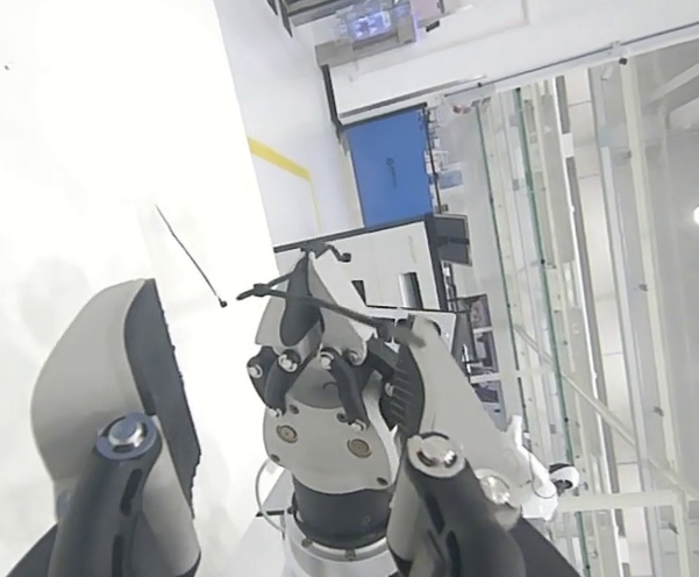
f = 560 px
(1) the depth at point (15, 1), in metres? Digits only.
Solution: 0.29
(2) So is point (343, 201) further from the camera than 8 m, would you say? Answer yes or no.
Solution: no
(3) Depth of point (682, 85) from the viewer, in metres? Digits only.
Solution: 4.38
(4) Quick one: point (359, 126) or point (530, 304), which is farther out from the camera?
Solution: point (530, 304)
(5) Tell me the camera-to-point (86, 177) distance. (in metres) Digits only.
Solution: 0.33
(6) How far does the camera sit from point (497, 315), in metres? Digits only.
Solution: 5.31
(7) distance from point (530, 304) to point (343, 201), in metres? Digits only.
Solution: 2.24
